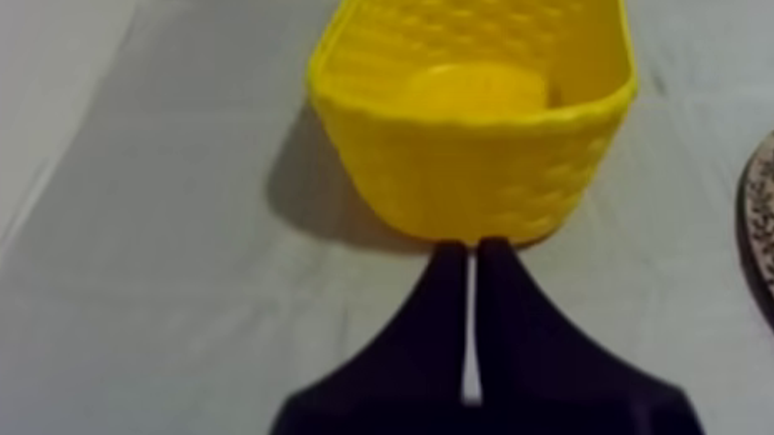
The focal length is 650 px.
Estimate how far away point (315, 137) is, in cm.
49.9
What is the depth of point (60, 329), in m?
0.350
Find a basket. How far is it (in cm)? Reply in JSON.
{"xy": [471, 82], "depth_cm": 54.2}
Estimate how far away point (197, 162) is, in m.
0.477
